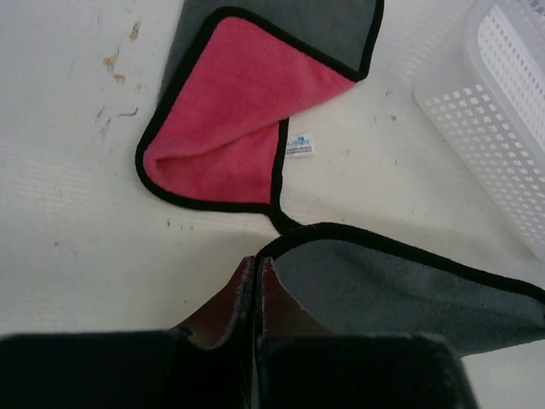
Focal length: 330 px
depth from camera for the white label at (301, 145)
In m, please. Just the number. 0.301
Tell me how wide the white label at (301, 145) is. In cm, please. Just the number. 2.5
